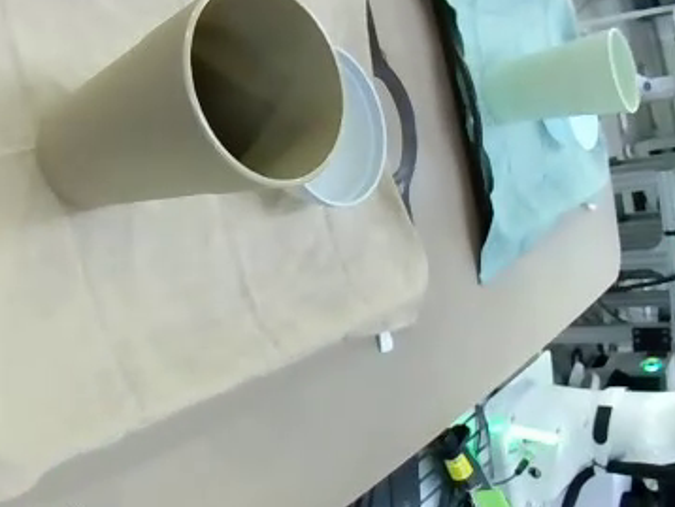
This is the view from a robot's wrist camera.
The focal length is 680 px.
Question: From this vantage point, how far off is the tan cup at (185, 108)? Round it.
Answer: approx. 0.24 m

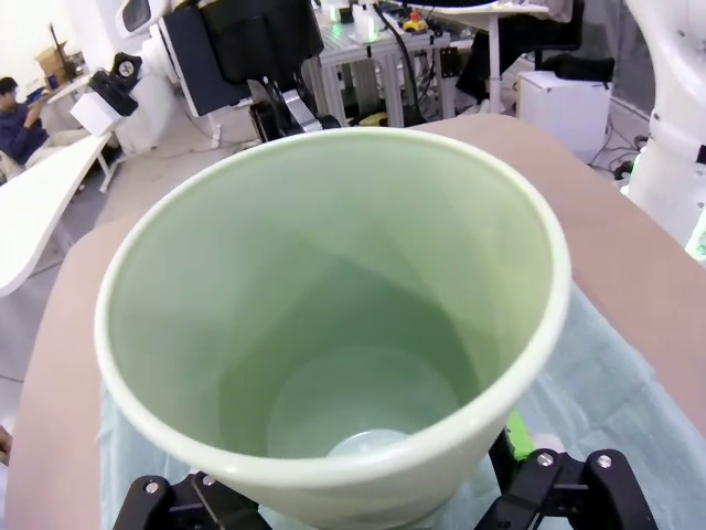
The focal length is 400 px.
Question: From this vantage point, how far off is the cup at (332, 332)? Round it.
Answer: approx. 0.14 m

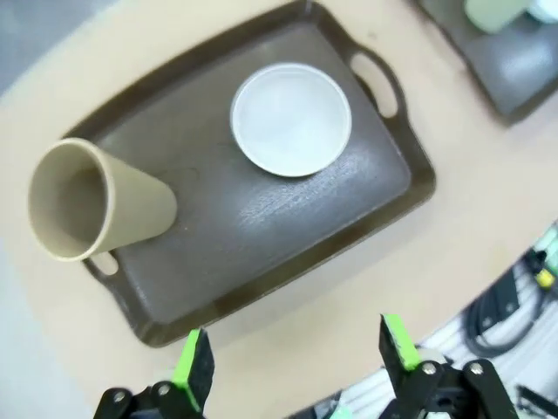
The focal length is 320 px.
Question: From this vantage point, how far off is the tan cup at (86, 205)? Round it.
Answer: approx. 0.25 m

